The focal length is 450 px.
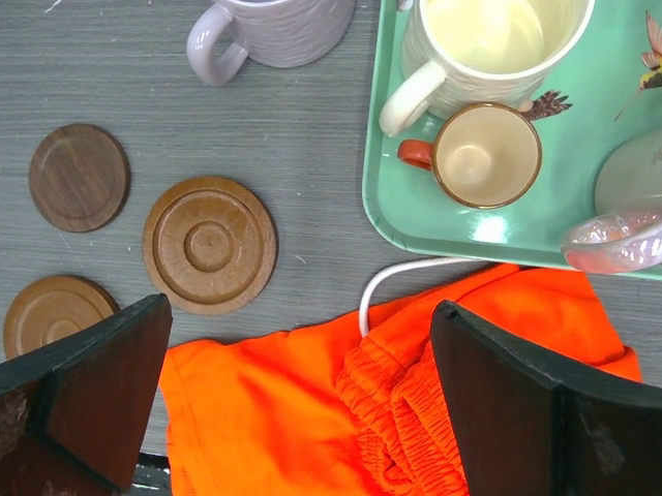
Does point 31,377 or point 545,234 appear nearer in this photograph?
point 31,377

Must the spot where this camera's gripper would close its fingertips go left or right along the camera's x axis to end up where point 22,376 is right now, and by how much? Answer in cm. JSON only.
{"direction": "left", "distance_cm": 4.4}

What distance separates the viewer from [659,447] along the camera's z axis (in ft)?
0.186

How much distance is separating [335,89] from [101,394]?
0.296 metres

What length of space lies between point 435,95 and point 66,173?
0.973ft

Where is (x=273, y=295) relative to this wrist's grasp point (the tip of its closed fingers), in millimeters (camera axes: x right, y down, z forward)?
(-35, 17, 204)

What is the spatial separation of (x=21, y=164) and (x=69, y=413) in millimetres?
372

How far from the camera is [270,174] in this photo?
0.350 metres

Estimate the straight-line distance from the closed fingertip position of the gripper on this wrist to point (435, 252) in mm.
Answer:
199

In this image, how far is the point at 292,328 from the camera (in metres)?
0.352

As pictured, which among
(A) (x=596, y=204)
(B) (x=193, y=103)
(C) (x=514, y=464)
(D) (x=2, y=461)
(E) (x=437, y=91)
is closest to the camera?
(D) (x=2, y=461)

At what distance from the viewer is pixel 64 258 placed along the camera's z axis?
1.206 feet

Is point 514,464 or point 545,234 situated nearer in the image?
point 514,464

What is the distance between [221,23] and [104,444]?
10.09 inches

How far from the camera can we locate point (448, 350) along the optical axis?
5.25 inches

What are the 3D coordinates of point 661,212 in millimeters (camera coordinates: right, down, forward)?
(173, -19, 242)

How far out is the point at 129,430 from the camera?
4.41 inches

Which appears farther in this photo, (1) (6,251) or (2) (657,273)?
(1) (6,251)

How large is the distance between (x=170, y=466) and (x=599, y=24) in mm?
458

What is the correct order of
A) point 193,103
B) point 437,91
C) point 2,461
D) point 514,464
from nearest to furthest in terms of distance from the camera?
point 2,461
point 514,464
point 437,91
point 193,103

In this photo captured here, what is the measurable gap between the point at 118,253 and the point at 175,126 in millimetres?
115

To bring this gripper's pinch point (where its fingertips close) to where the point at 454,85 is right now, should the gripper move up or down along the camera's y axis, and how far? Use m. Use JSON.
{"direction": "up", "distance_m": 0.116}

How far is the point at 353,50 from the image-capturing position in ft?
1.120

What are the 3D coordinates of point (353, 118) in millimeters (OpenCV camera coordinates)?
(17, -99, 343)

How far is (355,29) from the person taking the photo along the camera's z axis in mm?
341

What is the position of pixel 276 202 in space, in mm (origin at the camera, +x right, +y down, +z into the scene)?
(-43, -36, 350)

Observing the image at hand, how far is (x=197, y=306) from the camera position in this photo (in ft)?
1.149
